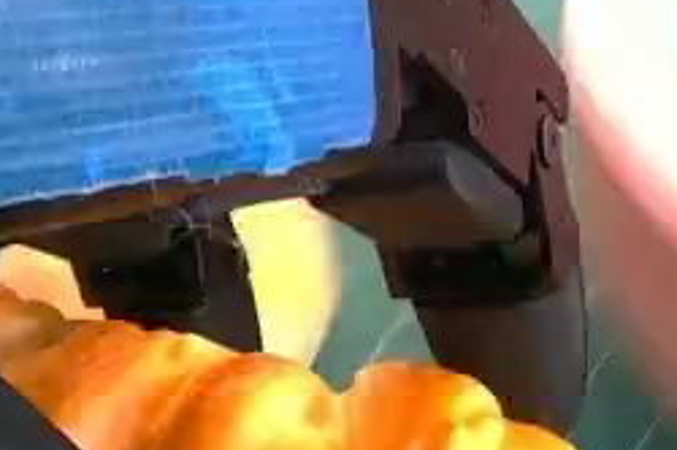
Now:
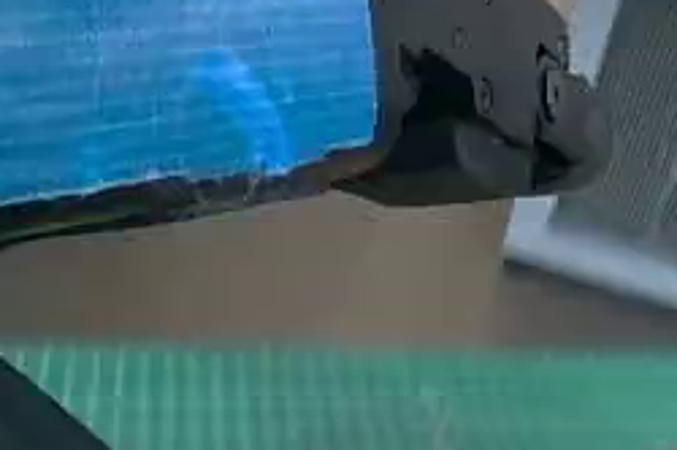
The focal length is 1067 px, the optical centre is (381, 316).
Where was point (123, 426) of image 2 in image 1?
hidden
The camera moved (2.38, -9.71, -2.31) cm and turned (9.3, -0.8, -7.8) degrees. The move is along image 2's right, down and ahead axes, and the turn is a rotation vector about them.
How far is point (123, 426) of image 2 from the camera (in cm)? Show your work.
Same point in image 1: hidden, so can't triangulate
Depth ≈ 40.4 cm
